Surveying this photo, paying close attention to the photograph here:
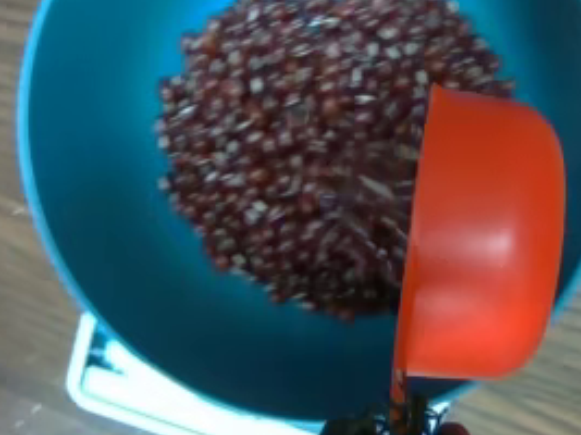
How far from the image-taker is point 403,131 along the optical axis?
23.8cm

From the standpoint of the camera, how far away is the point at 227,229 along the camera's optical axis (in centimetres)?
25.7

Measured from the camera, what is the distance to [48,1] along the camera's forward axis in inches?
8.02

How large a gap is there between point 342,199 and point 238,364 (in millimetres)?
64

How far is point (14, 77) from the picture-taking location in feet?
1.047

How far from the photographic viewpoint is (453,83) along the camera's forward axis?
0.774 feet

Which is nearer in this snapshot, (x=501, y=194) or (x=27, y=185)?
(x=501, y=194)

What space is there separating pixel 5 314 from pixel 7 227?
38 mm

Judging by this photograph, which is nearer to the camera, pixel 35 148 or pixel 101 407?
pixel 35 148

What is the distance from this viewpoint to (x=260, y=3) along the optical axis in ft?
0.813

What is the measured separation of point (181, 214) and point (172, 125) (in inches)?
1.24

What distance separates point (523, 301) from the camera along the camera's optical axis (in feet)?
0.410

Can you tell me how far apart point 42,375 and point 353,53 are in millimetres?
201

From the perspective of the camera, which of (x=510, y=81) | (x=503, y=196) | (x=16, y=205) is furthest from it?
(x=16, y=205)

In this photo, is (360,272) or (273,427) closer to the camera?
(360,272)

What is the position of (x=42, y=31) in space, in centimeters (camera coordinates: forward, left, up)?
(20.7, 6.6, 5.1)

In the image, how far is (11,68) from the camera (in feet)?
1.046

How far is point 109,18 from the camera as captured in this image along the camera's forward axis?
227mm

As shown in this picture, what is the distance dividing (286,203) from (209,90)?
4.7cm

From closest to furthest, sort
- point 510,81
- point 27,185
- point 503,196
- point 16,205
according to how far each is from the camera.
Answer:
point 503,196
point 27,185
point 510,81
point 16,205

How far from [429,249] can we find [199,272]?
5.67 inches

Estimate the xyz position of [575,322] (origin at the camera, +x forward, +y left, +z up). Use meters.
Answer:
(0.287, -0.122, -0.045)

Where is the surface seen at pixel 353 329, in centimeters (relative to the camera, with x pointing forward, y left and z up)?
(25.0, -2.3, -3.9)
